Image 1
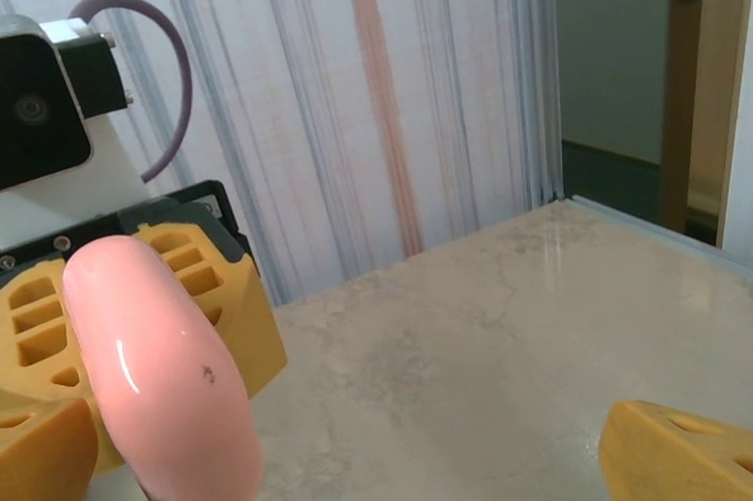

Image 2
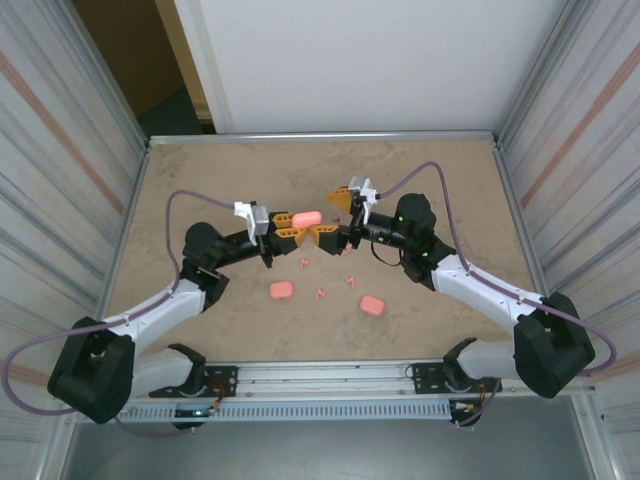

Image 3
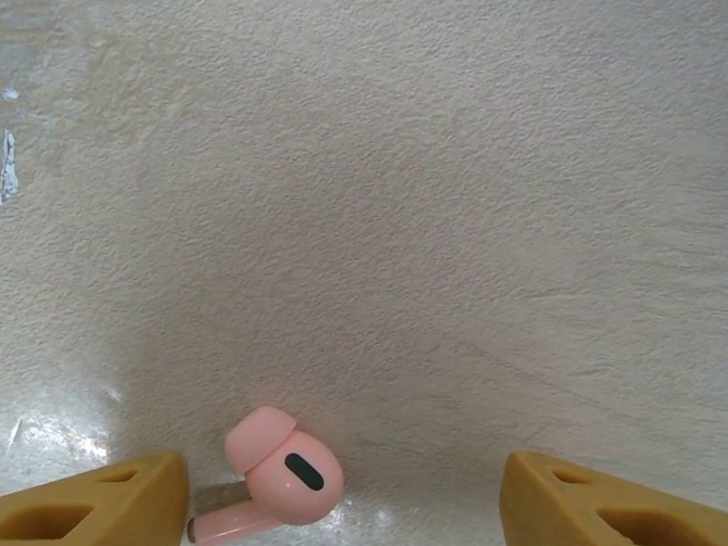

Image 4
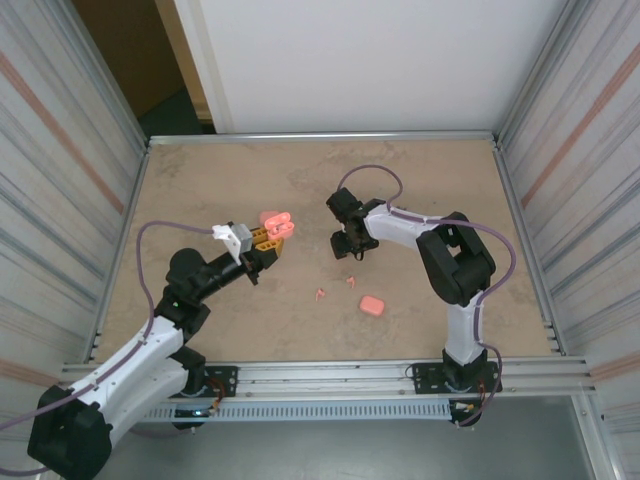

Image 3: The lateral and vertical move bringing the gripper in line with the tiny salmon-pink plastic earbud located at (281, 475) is 0.011 m to the left and 0.008 m up.
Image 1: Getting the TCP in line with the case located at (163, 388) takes 0.030 m to the left and 0.014 m up.
